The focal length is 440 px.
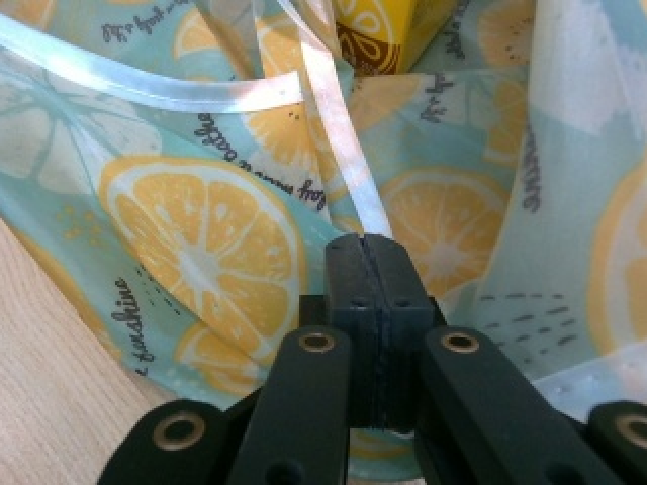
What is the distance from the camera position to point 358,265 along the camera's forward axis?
3.65 inches

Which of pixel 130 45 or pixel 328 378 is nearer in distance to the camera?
pixel 328 378

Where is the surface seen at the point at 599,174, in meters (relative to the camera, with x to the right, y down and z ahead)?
(0.056, -0.014, 0.089)

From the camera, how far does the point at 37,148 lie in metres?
0.105

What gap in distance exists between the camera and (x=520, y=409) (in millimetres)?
57

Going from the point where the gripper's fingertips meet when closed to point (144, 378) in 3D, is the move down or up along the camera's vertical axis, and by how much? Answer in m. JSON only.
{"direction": "down", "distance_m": 0.022}

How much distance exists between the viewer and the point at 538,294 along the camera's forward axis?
0.298ft

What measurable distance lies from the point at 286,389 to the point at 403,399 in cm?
2.8

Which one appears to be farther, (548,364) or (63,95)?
(63,95)

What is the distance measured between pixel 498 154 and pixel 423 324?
56mm

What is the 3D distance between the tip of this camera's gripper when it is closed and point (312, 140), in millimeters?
37

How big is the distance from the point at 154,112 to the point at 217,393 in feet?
0.251

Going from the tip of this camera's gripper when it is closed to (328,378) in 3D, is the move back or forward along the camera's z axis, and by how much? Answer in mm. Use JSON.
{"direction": "back", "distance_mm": 49}

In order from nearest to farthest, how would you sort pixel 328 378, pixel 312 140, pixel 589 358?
pixel 328 378 → pixel 589 358 → pixel 312 140

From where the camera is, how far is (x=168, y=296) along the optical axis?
0.100m

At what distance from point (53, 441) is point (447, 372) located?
104 millimetres

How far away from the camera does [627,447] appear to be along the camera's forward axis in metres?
0.053

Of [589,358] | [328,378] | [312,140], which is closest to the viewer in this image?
[328,378]

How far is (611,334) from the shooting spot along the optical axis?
0.088m

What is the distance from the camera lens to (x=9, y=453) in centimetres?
11.0

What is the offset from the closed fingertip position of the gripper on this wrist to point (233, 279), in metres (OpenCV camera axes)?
(-0.029, 0.000, -0.012)

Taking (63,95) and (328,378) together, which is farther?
(63,95)

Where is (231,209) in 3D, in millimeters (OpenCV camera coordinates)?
(-22, -8, 103)

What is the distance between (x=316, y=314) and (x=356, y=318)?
0.013 m

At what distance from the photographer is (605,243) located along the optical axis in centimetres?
8.8

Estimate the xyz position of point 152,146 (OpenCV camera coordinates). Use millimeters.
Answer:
(-43, -24, 110)

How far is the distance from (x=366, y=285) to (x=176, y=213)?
0.048 metres
